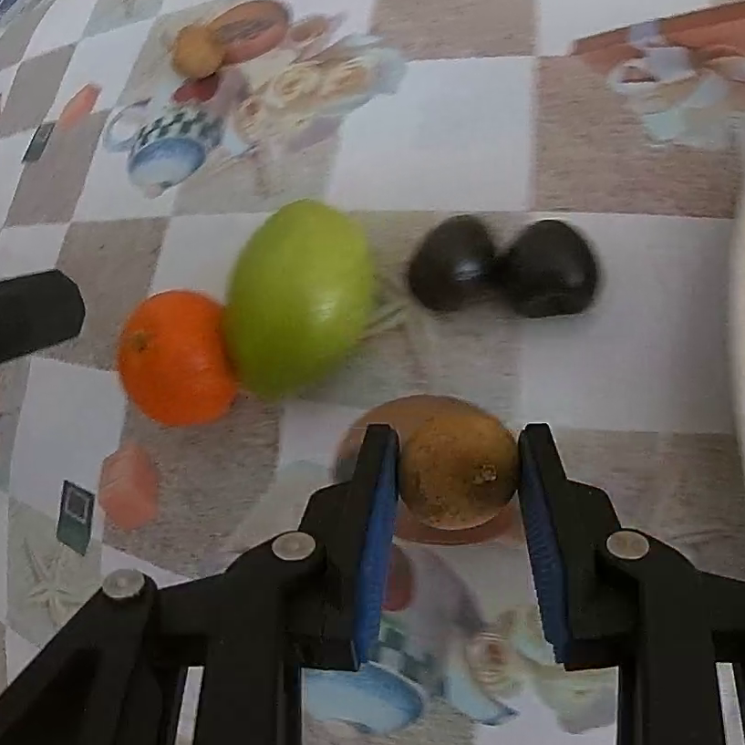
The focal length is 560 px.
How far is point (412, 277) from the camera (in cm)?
14.5
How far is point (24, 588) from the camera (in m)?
0.154
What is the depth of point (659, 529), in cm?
12.5
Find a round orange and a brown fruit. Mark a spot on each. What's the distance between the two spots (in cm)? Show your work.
Round orange: at (172, 364), depth ≈ 13.5 cm
Brown fruit: at (456, 467), depth ≈ 10.8 cm
Difference in the image plane ≈ 7.7 cm
Depth difference = 13.5 - 10.8 = 2.7 cm
Straight-line distance = √(difference in the image plane² + depth difference²) = √(7.7² + 2.7²) = 8.2 cm
